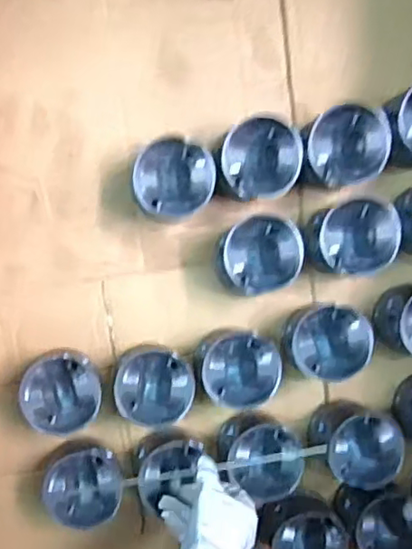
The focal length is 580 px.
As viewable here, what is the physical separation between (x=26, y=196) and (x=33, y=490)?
355mm

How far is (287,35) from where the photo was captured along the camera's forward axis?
720 mm

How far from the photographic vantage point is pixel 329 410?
71.2 centimetres

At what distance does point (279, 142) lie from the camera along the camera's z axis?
668mm

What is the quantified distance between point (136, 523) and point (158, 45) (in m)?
0.57

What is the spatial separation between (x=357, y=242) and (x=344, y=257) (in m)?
0.02

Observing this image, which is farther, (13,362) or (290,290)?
(290,290)

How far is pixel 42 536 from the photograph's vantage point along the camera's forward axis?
0.68 metres

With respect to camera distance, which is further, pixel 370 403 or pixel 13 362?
pixel 370 403

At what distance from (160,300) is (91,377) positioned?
5.53 inches

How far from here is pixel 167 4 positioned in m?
0.69

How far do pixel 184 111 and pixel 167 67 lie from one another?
52 mm

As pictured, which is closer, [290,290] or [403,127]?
[403,127]

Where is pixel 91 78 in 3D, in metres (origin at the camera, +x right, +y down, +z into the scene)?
(-0.133, -0.224, 0.684)

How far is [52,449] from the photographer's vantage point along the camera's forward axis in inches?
26.31

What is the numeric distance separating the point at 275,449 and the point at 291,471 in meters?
0.03

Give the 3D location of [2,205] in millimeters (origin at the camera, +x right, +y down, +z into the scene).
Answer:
(-238, -80, 669)

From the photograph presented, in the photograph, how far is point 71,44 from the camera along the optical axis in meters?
0.68

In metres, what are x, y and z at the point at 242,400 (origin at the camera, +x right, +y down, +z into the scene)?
(0.041, 0.145, 0.659)

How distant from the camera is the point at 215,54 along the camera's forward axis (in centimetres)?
70.5

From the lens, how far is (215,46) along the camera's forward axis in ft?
2.31
